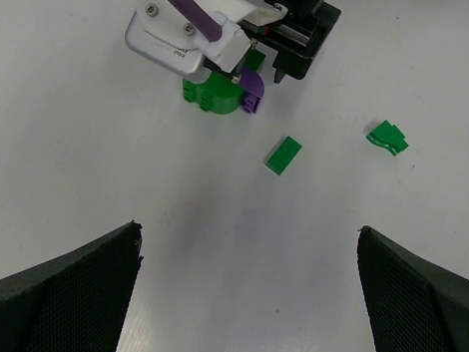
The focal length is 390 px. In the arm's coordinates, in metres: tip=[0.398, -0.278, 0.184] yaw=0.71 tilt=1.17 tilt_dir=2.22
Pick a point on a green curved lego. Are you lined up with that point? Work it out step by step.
Green curved lego: pixel (386, 137)
Going straight down, the gripper lands at: (223, 267)
Offset right in the picture ≈ 0.141 m
Offset up in the picture ≈ 0.118 m
Picture right, in the arm's axes = (cos(yaw), sin(yaw)) = (cos(0.71), sin(0.71)) = (0.758, 0.652)
Picture up, in the arm's axes = (-sin(yaw), cos(yaw)) = (-0.652, 0.758)
Move = offset right × picture right + offset up × picture up = 0.141 × (0.758, 0.652) + 0.118 × (-0.652, 0.758) = (0.030, 0.181) m
New position = tip + move = (0.398, -0.278) + (0.030, 0.181) = (0.428, -0.097) m
Distance to move = √(0.030² + 0.181²) = 0.183 m
Lined up (within 0.02 m)? 0.183 ≥ 0.02, so no
